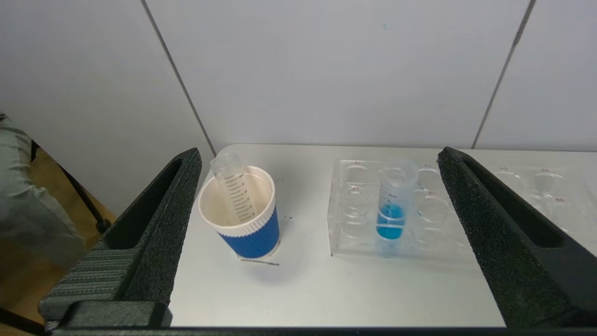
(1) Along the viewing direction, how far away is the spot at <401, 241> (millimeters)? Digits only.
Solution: 357
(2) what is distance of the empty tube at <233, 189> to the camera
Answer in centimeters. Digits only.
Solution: 33.5
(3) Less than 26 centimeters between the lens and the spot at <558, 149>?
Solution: No
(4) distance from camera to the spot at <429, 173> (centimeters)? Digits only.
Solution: 40.7
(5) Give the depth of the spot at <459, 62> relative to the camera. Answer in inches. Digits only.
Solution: 13.5
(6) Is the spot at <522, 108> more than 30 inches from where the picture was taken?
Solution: No
